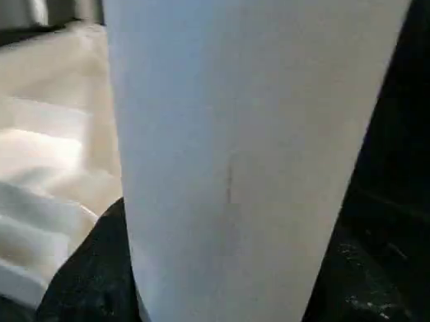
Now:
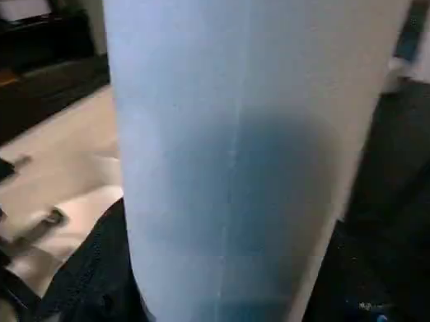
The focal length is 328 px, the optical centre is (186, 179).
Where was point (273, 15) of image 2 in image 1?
out of view
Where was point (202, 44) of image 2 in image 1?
out of view
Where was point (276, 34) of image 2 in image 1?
out of view
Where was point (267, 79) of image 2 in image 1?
out of view
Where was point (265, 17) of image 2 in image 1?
out of view
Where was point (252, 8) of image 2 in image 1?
out of view
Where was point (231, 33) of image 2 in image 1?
out of view
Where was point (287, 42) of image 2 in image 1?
out of view
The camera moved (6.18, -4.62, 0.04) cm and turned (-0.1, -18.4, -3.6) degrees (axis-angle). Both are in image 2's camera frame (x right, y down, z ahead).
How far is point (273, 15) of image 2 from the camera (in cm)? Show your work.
Match in image 1: out of view, so can't triangulate
Depth ≈ 4.1 cm
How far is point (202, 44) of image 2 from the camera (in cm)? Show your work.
Match in image 1: out of view, so can't triangulate
Depth ≈ 4.4 cm
